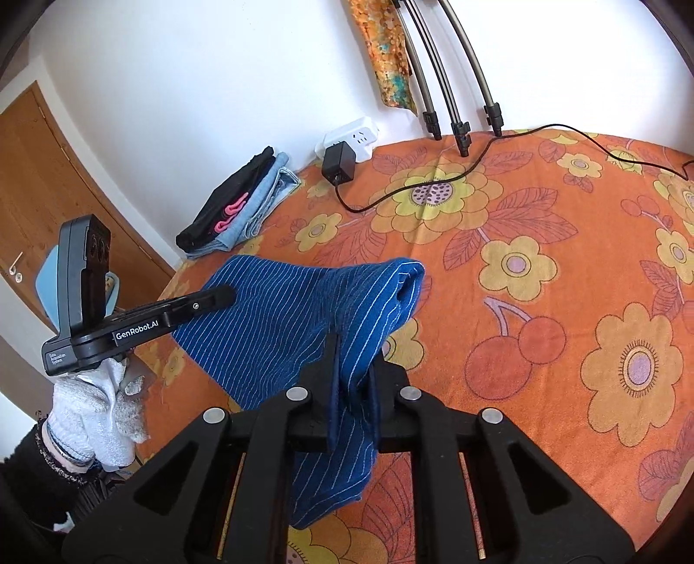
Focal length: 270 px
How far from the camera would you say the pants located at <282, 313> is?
about 183 mm
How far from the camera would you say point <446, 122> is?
about 384 mm
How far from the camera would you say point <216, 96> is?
about 484 mm
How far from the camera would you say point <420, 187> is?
about 326 mm
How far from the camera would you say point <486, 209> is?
about 252 mm
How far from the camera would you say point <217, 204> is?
about 451 mm
